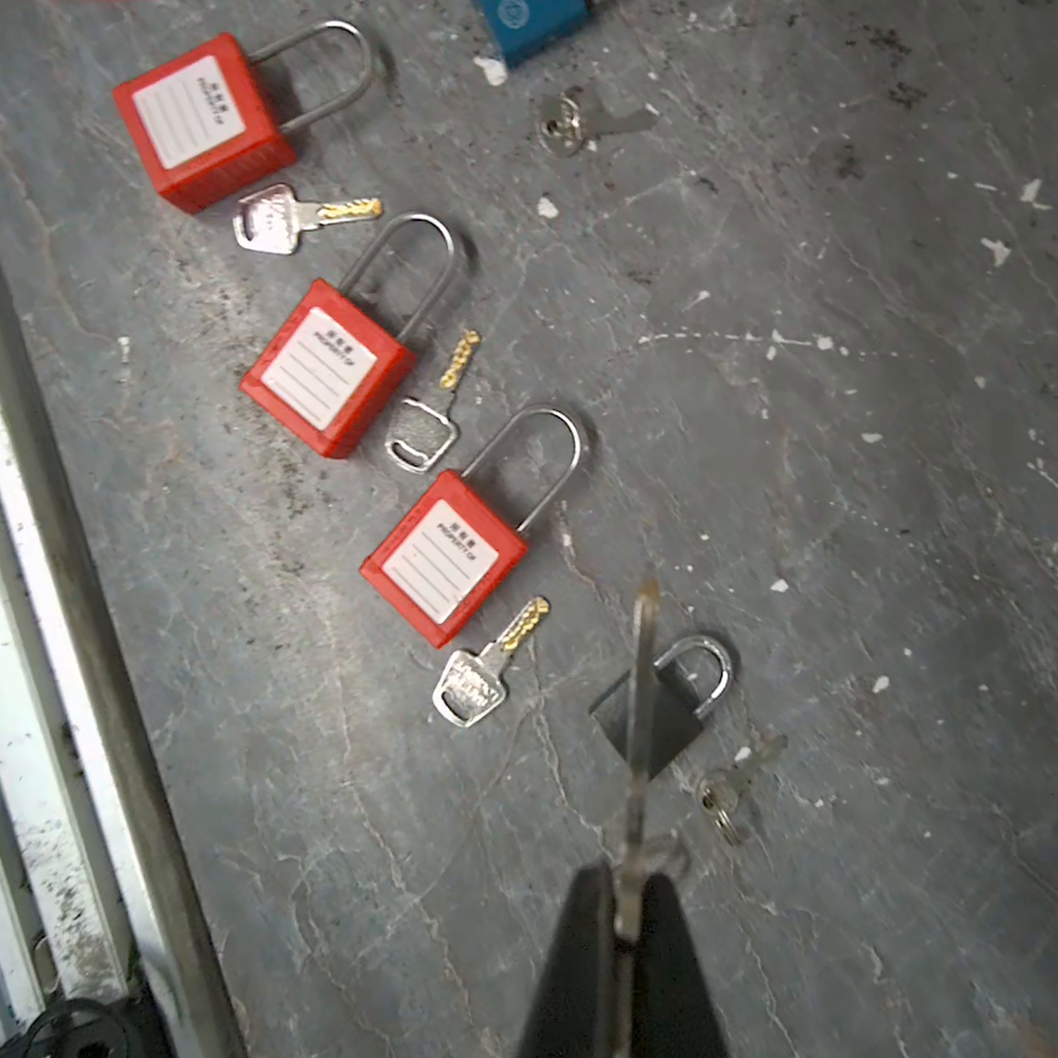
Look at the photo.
Prompt: I'm about to grab the white ruled label at [184, 109]. How wide is it?
A) 0.6 in B) 1.2 in
Response: B

Prompt: The white ruled label at [184, 109] is how far from the camera?
A) 6.9 in B) 10.0 in C) 14.7 in D) 21.5 in
Response: B

Prompt: What's the distance between the white ruled label at [184, 109] and the silver key at [472, 681]?
A) 4.3 in B) 8.3 in
Response: B

